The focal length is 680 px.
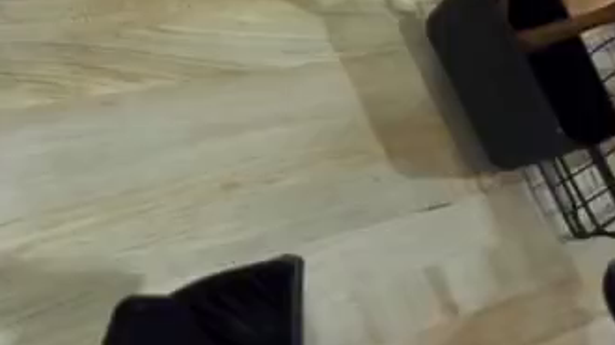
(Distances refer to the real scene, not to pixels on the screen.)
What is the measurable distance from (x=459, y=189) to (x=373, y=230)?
0.093m

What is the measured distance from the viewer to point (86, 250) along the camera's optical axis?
447 millimetres

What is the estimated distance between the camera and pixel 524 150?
0.510 m

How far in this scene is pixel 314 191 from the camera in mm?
523

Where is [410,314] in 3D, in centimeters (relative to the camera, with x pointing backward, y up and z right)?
(-52.9, -11.2, 8.2)

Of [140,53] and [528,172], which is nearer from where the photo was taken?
[140,53]

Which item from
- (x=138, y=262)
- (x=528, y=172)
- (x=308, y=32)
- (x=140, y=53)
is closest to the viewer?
(x=138, y=262)

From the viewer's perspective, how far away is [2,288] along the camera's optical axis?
0.422m

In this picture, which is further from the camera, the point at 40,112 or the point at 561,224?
the point at 561,224

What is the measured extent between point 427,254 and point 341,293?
8.5 cm

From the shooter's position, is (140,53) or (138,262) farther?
(140,53)

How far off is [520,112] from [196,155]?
23.6 cm

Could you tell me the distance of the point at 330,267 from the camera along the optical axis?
51.2 cm

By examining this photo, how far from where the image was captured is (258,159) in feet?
1.679

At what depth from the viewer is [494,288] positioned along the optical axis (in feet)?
1.858

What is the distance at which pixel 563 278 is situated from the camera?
1.962 ft

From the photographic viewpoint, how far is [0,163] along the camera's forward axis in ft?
1.445

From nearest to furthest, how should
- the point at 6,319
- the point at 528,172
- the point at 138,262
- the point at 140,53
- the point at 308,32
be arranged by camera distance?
the point at 6,319 → the point at 138,262 → the point at 140,53 → the point at 308,32 → the point at 528,172

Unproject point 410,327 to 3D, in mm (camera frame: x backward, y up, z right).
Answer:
(-527, -122, 81)

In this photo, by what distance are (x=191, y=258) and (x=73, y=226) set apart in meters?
0.081

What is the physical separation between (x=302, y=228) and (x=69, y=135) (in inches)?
7.03

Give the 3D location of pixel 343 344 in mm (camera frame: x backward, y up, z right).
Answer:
(-501, -129, 27)

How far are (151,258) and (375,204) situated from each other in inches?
7.19
